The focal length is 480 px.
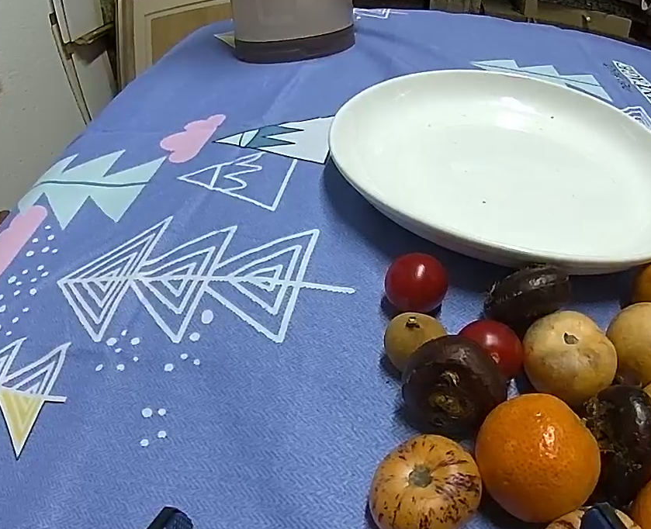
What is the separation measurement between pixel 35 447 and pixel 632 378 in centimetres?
28.8

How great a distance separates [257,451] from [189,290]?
0.110 meters

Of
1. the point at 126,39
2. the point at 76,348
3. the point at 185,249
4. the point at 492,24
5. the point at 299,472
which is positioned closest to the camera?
the point at 299,472

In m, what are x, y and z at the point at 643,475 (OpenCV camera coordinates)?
(0.115, 0.072, 0.132)

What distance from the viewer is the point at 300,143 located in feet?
1.254

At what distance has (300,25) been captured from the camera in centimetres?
53.6

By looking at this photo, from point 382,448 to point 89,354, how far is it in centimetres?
16.5

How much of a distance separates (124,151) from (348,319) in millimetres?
298

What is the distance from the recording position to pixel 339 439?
187mm

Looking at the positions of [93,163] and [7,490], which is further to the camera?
[93,163]

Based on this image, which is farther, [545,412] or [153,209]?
[153,209]

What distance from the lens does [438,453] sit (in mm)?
150

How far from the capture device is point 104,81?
1.517m

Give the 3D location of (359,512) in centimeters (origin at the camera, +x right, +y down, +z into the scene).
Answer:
(1.1, 9.2, 16.1)

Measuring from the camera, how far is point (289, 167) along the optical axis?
35.4 centimetres

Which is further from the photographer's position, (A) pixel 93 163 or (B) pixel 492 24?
(B) pixel 492 24

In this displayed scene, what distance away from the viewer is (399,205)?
24.2 centimetres

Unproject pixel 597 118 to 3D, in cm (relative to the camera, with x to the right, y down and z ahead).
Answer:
(22.4, -13.9, 35.2)

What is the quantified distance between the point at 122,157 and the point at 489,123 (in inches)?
12.53

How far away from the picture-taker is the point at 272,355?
223 millimetres

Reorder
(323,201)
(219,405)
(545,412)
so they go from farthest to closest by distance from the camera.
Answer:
1. (323,201)
2. (219,405)
3. (545,412)

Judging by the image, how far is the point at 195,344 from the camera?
23.3 cm

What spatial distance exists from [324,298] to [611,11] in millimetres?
1535
